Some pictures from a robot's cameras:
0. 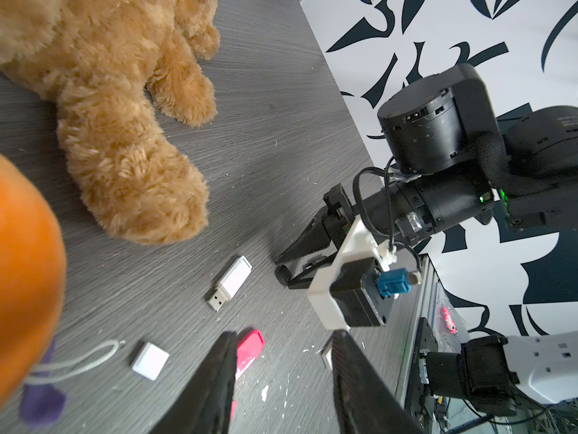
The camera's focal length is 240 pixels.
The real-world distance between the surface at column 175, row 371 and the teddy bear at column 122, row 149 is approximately 5.9 inches.
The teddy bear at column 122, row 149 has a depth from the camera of 5.0 inches.
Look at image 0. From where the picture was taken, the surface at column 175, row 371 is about 7.0 inches away.
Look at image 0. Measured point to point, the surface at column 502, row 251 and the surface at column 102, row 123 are 30.9 inches apart.
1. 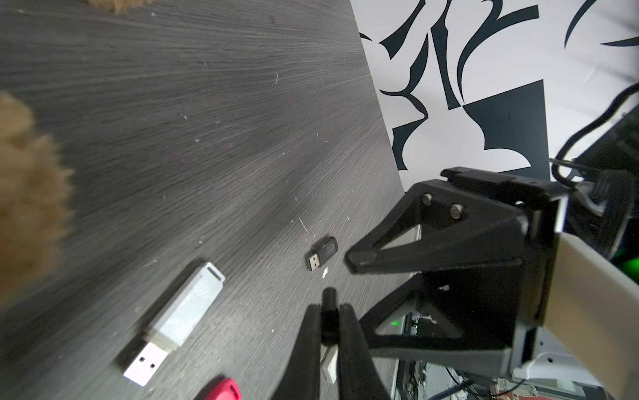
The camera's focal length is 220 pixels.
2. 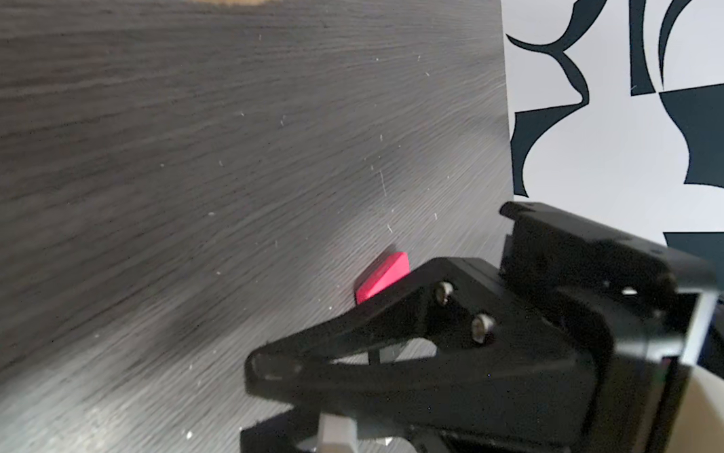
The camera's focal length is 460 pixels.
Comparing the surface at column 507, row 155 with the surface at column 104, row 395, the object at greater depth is the surface at column 507, row 155.
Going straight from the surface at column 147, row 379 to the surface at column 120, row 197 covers 2.0 inches.
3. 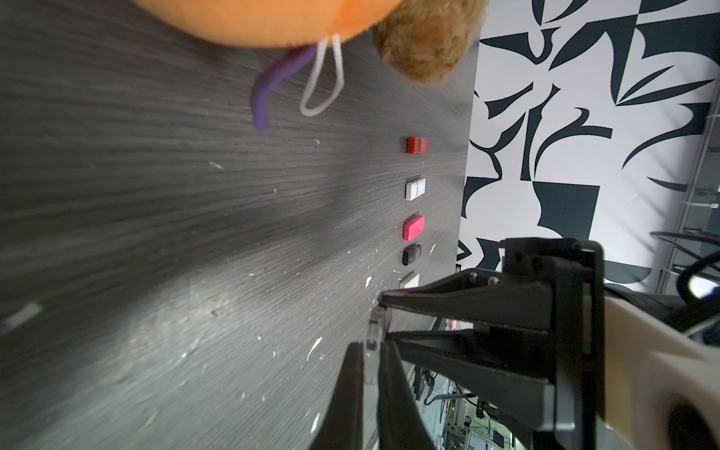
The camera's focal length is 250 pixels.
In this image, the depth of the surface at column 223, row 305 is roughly 4.2 inches.
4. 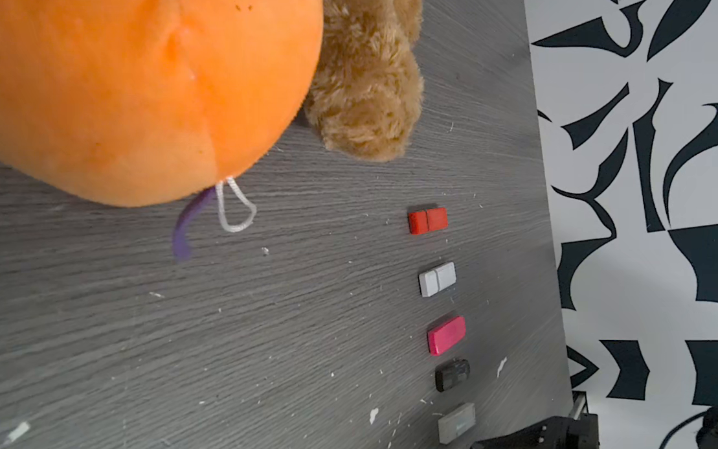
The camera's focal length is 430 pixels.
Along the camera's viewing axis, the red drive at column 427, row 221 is 14.2 inches out.
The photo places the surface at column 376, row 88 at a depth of 8.6 inches.
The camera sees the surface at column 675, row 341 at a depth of 25.7 inches.
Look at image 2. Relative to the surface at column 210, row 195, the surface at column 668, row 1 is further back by 16.6 inches.
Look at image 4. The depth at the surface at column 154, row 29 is 4.2 inches.
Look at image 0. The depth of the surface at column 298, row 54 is 19.4 inches.
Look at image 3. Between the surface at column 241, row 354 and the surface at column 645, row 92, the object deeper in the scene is the surface at column 645, row 92.
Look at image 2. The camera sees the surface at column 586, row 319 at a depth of 4.5 inches.
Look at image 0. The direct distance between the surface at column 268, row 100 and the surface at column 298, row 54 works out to 8.0 inches.
